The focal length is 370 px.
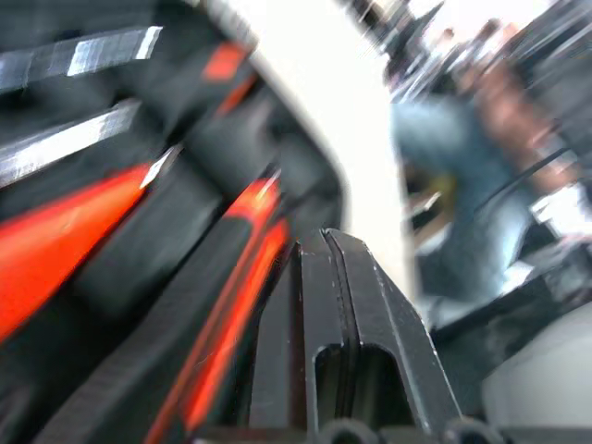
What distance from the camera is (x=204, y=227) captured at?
0.11 meters

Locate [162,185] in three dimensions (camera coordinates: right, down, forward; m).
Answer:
(-0.038, -0.011, 0.103)

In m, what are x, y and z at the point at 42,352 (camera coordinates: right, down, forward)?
(-0.049, 0.025, 0.069)

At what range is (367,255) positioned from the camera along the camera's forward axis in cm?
7.3

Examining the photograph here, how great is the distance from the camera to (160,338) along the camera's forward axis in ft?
0.24

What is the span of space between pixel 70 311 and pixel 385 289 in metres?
0.06

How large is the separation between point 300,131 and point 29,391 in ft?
0.47

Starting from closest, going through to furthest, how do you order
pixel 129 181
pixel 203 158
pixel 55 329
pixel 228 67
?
1. pixel 55 329
2. pixel 129 181
3. pixel 203 158
4. pixel 228 67

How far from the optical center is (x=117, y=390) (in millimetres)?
63

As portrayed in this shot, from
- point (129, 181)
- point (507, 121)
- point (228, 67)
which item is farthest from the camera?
point (507, 121)

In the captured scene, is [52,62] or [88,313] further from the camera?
[52,62]

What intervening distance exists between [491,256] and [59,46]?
0.91 m

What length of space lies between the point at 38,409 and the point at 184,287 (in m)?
0.04

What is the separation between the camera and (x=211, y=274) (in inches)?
3.54

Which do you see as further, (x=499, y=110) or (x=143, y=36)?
(x=499, y=110)

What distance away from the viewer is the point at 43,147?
8.9cm

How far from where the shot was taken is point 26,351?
0.241ft

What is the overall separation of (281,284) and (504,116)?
0.95 m

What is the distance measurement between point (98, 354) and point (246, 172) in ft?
0.25

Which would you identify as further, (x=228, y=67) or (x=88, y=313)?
(x=228, y=67)

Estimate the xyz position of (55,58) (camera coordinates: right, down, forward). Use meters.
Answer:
(-0.066, -0.046, 0.099)

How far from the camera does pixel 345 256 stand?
7.1 cm

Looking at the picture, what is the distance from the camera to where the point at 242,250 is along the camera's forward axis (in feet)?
0.34
